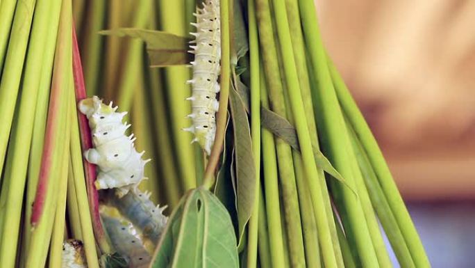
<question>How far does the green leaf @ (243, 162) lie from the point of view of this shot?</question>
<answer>335 millimeters</answer>
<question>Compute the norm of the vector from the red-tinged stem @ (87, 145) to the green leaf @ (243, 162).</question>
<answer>61 millimeters</answer>
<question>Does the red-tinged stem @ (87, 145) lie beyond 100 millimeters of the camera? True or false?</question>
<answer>True</answer>
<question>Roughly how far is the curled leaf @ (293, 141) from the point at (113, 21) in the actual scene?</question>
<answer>103 millimeters</answer>
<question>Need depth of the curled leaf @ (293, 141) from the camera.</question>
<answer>347 millimeters</answer>
